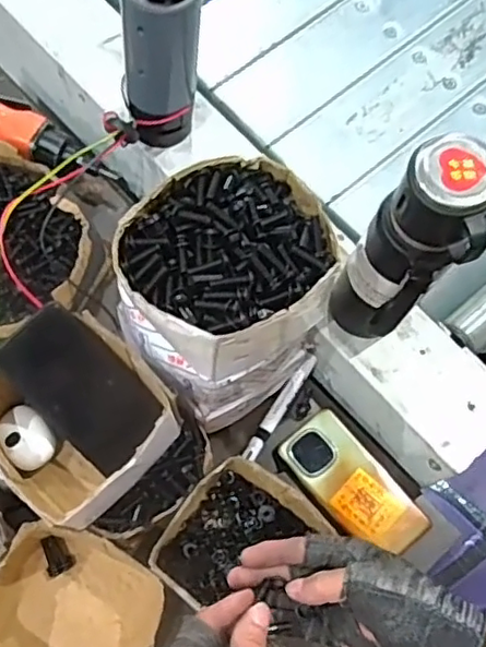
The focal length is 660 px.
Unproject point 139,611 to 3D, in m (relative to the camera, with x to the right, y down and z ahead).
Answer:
(-0.104, 0.291, 0.628)

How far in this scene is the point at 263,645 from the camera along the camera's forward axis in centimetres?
42.5

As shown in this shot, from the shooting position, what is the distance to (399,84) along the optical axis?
0.827 metres

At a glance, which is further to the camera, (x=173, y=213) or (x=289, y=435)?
(x=289, y=435)

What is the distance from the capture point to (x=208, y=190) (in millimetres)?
517

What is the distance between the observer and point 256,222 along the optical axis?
517mm

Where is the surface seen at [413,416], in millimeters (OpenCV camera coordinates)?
(170, 96, 670)

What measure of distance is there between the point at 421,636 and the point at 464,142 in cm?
33.8

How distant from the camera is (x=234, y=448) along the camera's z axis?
2.300 feet

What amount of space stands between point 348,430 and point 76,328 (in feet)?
1.047

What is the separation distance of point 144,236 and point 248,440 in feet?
0.941

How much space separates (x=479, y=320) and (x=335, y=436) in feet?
0.627

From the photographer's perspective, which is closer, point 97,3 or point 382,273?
point 382,273

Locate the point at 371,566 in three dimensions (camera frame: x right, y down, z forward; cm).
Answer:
(8.6, 16.3, 43.1)

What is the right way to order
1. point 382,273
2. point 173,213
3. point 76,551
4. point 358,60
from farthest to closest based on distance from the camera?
point 358,60 → point 76,551 → point 382,273 → point 173,213

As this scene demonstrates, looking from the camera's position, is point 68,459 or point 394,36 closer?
point 68,459

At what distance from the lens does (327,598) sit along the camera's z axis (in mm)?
441

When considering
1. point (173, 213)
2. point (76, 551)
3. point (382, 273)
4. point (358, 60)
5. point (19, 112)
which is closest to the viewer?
point (173, 213)

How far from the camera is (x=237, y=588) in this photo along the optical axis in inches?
18.44

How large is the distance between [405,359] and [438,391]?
46 millimetres

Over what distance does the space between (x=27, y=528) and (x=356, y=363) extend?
1.192 feet

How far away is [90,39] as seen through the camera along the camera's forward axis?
2.628 feet

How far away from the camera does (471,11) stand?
0.874 m
